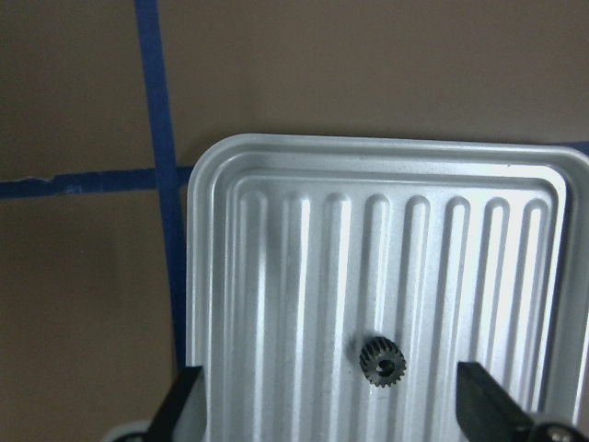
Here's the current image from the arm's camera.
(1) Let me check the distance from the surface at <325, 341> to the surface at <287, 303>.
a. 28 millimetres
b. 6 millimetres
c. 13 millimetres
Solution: a
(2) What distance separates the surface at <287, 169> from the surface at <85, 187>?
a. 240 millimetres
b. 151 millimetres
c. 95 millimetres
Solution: c
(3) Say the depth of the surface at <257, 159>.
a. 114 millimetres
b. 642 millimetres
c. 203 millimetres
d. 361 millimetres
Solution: c
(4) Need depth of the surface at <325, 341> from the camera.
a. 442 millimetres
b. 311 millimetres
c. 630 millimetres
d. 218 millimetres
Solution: d
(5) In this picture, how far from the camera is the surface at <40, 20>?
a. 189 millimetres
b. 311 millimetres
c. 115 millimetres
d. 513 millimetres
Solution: a
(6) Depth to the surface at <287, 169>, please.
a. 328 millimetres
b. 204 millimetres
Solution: b
